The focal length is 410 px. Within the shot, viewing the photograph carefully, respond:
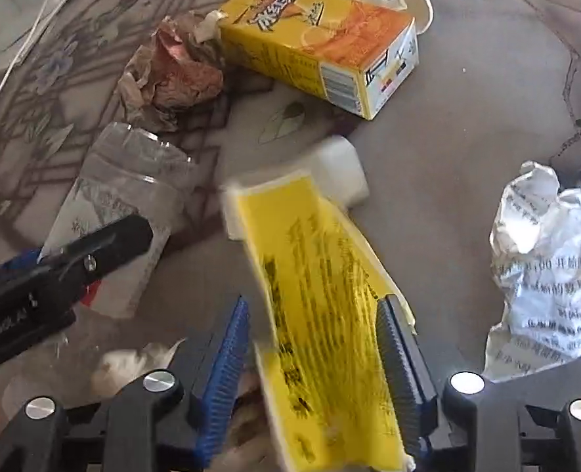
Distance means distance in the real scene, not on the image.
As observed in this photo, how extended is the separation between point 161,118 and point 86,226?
101 millimetres

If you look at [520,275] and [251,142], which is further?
[251,142]

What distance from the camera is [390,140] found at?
0.670ft

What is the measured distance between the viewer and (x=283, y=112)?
23.3 centimetres

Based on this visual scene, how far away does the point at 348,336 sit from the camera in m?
0.119

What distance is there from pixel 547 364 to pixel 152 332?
18.0 centimetres

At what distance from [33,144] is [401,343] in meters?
0.355

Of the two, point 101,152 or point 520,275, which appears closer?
point 520,275

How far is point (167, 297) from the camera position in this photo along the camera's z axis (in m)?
0.203

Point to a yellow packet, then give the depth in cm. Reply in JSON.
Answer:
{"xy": [318, 304], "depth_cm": 12.2}

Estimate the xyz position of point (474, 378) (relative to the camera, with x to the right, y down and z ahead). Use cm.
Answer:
(3.9, 3.1, 7.7)

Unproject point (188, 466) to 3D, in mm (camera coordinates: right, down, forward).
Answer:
(-20, 45, 67)

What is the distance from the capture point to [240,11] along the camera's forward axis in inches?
9.11

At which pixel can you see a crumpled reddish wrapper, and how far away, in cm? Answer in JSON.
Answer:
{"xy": [174, 74], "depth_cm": 22.9}

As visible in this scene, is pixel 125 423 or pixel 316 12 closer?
pixel 125 423

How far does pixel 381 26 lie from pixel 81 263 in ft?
0.604

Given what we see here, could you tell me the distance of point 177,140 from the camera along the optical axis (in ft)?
0.814

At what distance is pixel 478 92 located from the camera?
201mm

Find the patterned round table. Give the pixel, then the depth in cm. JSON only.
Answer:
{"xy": [541, 61], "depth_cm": 19.8}

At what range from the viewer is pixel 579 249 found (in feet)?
0.343

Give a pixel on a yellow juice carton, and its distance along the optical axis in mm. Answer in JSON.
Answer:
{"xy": [318, 41], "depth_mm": 199}
